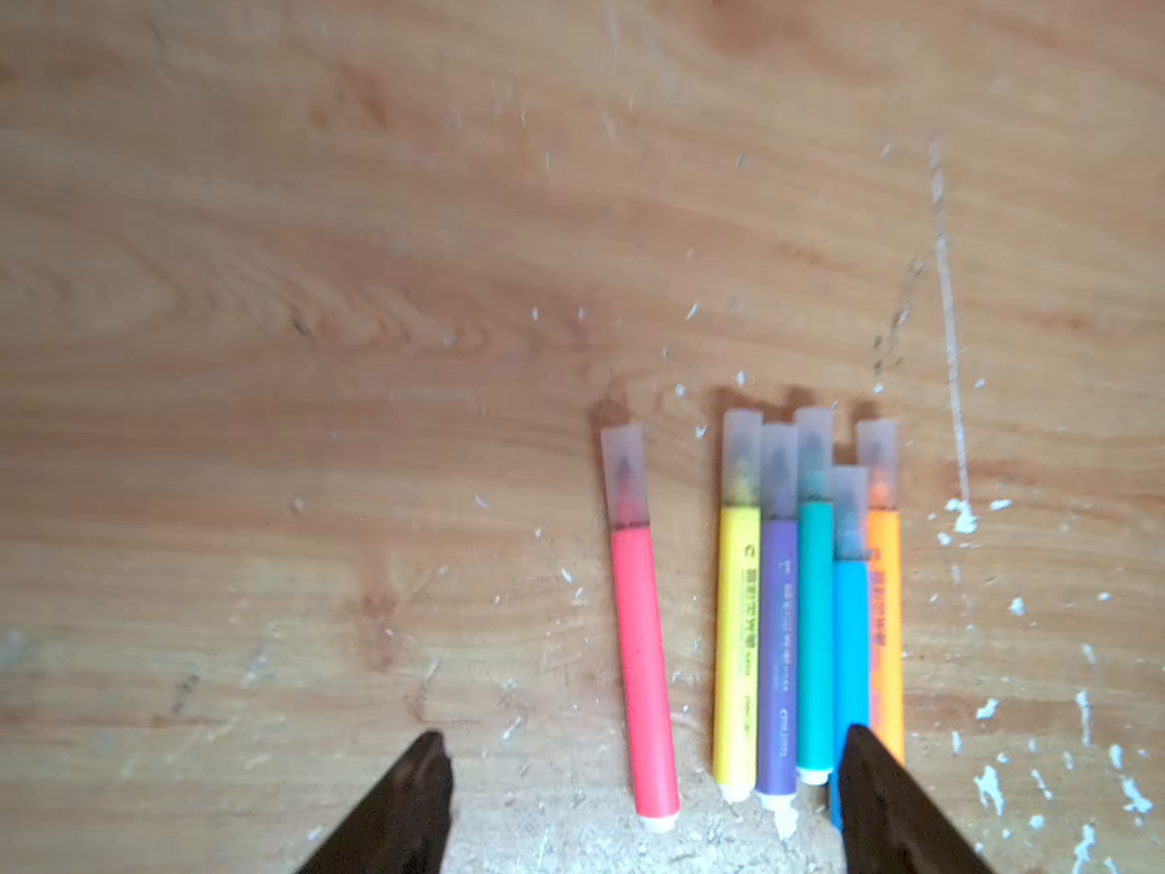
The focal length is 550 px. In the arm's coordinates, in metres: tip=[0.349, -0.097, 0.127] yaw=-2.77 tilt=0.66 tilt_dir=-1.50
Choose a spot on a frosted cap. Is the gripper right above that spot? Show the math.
Frosted cap: pixel (619, 439)
Spot straight below the gripper: (559, 641)
Error right in the picture ≈ 0.021 m
Error up in the picture ≈ 0.071 m
Picture right, in the arm's axes = (cos(yaw), sin(yaw)) = (cos(-2.77), sin(-2.77)) = (-0.932, -0.363)
Picture up, in the arm's axes = (-sin(yaw), cos(yaw)) = (0.363, -0.932)
Move = error right * picture right + error up * picture up = 0.021 * (-0.932, -0.363) + 0.071 * (0.363, -0.932) = (0.006, -0.074) m
New position = tip + move = (0.349, -0.097) + (0.006, -0.074) = (0.355, -0.171) m
Distance to move = sqrt(0.006^2 + (-0.074)^2) = 0.074 m
Lined up (within 0.02 m)? 0.074 >= 0.02, so no
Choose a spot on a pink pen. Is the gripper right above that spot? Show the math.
Pink pen: pixel (651, 751)
Spot straight below the gripper: (559, 641)
Error right in the picture ≈ 0.033 m
Error up in the picture ≈ -0.036 m
Picture right, in the arm's axes = (cos(yaw), sin(yaw)) = (cos(-2.77), sin(-2.77)) = (-0.932, -0.363)
Picture up, in the arm's axes = (-sin(yaw), cos(yaw)) = (0.363, -0.932)
Move = error right * picture right + error up * picture up = 0.033 * (-0.932, -0.363) + (-0.036) * (0.363, -0.932) = (-0.044, 0.022) m
New position = tip + move = (0.349, -0.097) + (-0.044, 0.022) = (0.305, -0.075) m
Distance to move = sqrt((-0.044)^2 + 0.022^2) = 0.049 m
Lined up (within 0.02 m)? 0.049 >= 0.02, so no
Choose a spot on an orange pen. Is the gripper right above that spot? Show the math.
Orange pen: pixel (876, 432)
Spot straight below the gripper: (559, 641)
Error right in the picture ≈ 0.132 m
Error up in the picture ≈ 0.076 m
Picture right, in the arm's axes = (cos(yaw), sin(yaw)) = (cos(-2.77), sin(-2.77)) = (-0.932, -0.363)
Picture up, in the arm's axes = (-sin(yaw), cos(yaw)) = (0.363, -0.932)
Move = error right * picture right + error up * picture up = 0.132 * (-0.932, -0.363) + 0.076 * (0.363, -0.932) = (-0.095, -0.119) m
New position = tip + move = (0.349, -0.097) + (-0.095, -0.119) = (0.254, -0.216) m
Distance to move = sqrt((-0.095)^2 + (-0.119)^2) = 0.152 m
Lined up (within 0.02 m)? 0.152 >= 0.02, so no
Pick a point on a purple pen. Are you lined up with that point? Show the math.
Purple pen: pixel (778, 443)
Spot straight below the gripper: (559, 641)
Error right in the picture ≈ 0.085 m
Error up in the picture ≈ 0.070 m
Picture right, in the arm's axes = (cos(yaw), sin(yaw)) = (cos(-2.77), sin(-2.77)) = (-0.932, -0.363)
Picture up, in the arm's axes = (-sin(yaw), cos(yaw)) = (0.363, -0.932)
Move = error right * picture right + error up * picture up = 0.085 * (-0.932, -0.363) + 0.070 * (0.363, -0.932) = (-0.054, -0.096) m
New position = tip + move = (0.349, -0.097) + (-0.054, -0.096) = (0.295, -0.193) m
Distance to move = sqrt((-0.054)^2 + (-0.096)^2) = 0.110 m
Lined up (within 0.02 m)? 0.110 >= 0.02, so no
